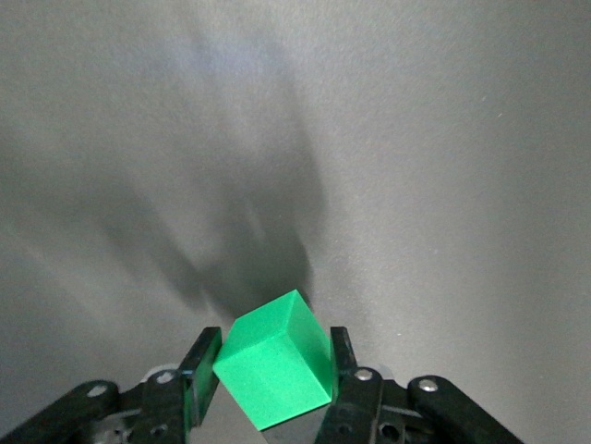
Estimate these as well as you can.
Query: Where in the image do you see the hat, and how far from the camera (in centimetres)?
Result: I don't see the hat anywhere in the frame.
